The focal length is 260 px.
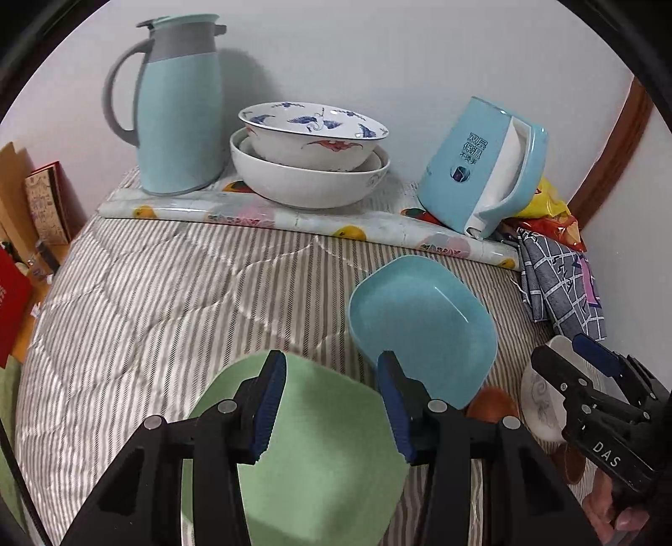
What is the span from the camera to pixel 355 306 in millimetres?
218

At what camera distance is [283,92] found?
0.296 m

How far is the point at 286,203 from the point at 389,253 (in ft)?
0.421

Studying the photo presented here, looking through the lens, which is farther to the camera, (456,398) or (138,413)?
(456,398)

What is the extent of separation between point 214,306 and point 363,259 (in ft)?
0.523

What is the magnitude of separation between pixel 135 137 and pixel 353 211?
29.6 cm

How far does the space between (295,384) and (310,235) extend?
16.8cm

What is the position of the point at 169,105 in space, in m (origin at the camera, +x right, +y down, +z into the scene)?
(-0.176, -0.204, 0.183)

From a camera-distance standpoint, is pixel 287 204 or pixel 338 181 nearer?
pixel 338 181

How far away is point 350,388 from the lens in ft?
0.550

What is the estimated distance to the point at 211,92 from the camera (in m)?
0.208

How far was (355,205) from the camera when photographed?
0.325m

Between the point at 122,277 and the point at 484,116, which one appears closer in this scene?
the point at 122,277

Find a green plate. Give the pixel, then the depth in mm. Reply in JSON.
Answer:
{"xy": [319, 462], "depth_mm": 150}

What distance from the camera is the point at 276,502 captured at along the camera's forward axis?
12.8 centimetres

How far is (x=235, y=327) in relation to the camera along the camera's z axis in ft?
0.673

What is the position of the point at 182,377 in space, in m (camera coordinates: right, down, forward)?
(-0.117, 0.067, 0.171)

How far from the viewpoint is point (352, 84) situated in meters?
0.290
